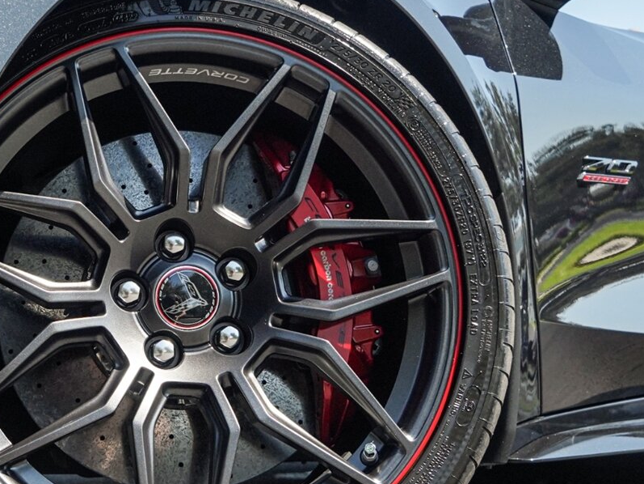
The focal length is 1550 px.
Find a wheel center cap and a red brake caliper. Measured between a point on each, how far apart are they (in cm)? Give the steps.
Wheel center cap: pixel (187, 297), depth ≈ 155.0 cm
Red brake caliper: pixel (331, 282), depth ≈ 165.4 cm
Offset in the image plane ≈ 15.6 cm
Depth offset = 165.4 − 155.0 = 10.4 cm
Straight-line distance = √(offset in the image plane² + depth offset²) = √(15.6² + 10.4²) = 18.7 cm
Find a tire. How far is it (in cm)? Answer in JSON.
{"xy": [427, 374], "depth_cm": 162.9}
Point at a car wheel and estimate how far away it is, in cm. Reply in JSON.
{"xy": [214, 312], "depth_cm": 156.4}
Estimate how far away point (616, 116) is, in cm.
175.5
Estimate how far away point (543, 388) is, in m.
1.71
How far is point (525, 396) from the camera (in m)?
1.69
